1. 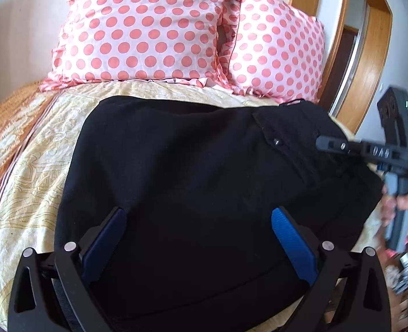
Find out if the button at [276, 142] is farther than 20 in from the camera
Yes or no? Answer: no
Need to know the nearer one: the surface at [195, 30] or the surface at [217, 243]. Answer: the surface at [217, 243]
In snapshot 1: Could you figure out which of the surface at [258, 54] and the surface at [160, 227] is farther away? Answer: the surface at [258, 54]
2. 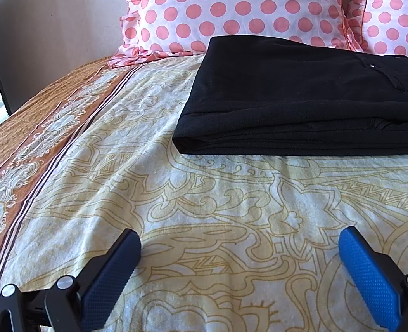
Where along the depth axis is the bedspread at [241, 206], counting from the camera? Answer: 5.0 in
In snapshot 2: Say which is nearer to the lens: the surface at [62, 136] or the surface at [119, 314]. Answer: the surface at [119, 314]
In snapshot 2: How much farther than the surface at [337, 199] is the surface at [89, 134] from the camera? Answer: 3.4 in
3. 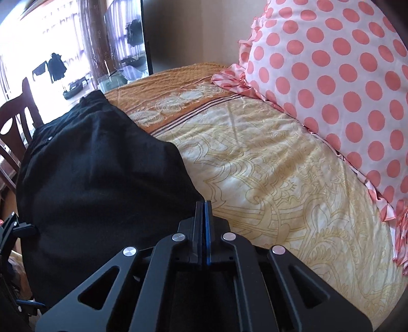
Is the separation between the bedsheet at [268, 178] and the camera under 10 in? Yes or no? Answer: yes
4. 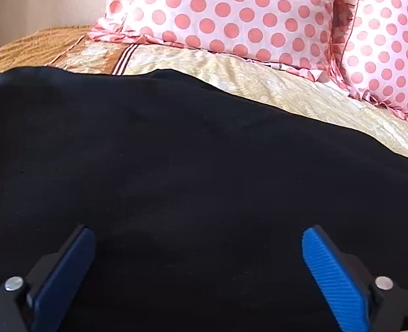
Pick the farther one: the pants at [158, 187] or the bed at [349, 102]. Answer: the bed
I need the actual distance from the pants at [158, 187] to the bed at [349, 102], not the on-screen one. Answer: 16.4 in
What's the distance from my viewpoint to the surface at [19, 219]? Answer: 4.1 in
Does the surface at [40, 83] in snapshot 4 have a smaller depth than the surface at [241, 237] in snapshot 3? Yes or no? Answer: no
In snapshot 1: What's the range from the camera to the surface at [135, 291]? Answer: 3.1 in
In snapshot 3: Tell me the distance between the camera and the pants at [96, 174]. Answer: 5.3 in
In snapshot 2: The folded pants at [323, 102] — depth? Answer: 5.5 in
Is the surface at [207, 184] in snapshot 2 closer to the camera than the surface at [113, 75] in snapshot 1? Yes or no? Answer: yes
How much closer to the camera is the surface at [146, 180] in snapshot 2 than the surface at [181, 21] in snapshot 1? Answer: 6.7 in
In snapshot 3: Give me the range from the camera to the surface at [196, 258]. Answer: 2.5 in
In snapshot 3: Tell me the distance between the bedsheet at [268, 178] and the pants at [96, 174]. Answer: 7.0 in
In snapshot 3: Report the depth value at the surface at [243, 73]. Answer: 12.3 in
